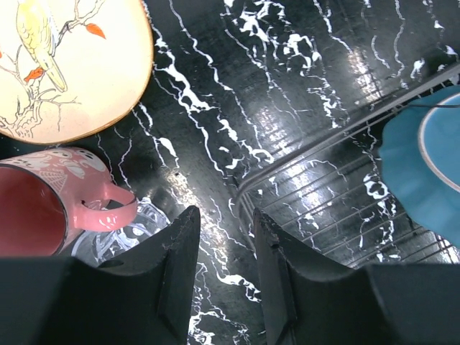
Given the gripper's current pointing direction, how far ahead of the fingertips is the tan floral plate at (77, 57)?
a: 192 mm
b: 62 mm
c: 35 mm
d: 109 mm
a: 192 mm
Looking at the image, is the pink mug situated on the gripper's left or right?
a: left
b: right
a: left
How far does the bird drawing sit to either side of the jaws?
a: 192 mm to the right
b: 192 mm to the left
b: 192 mm to the left
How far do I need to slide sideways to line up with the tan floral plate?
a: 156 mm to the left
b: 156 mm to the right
a: 156 mm to the left
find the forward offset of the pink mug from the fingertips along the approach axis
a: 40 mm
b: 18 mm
a: 40 mm
